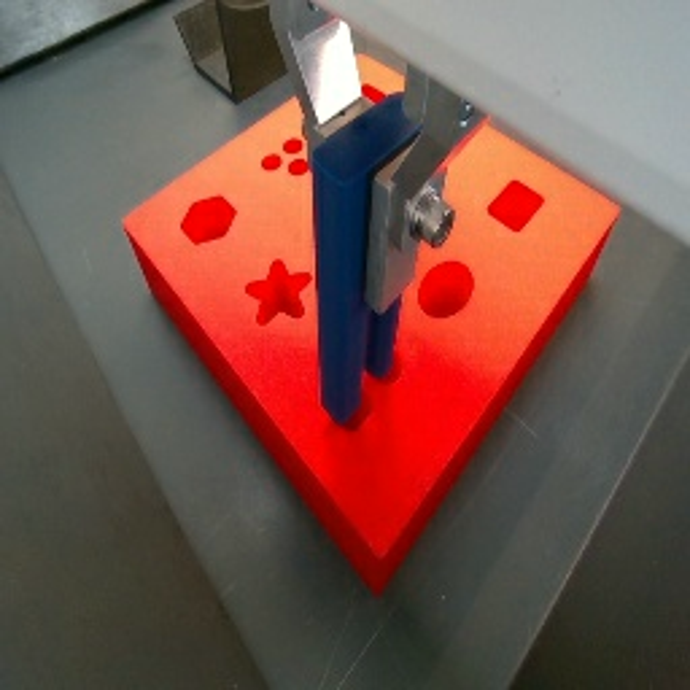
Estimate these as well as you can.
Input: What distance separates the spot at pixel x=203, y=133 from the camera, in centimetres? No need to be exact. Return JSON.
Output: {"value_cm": 41}
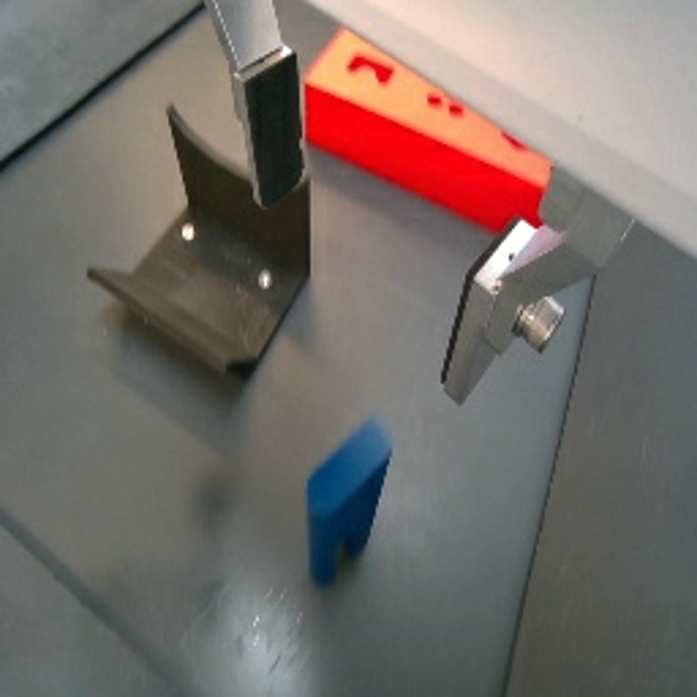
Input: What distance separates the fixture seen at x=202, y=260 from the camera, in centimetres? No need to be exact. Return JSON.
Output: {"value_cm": 34}
